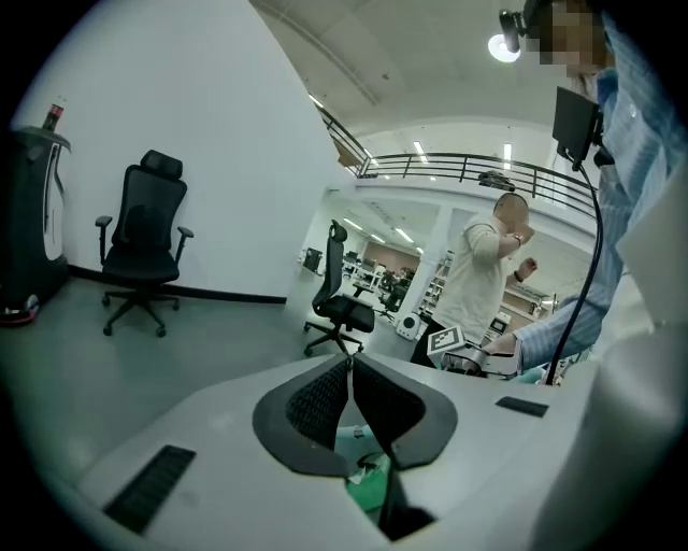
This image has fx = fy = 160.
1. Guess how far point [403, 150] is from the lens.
16.5 feet.
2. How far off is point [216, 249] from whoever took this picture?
Somewhere near 4.2 feet.
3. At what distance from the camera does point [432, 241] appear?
About 8.2 feet from the camera.
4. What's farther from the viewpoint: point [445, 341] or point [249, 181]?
Point [249, 181], it's more distant.
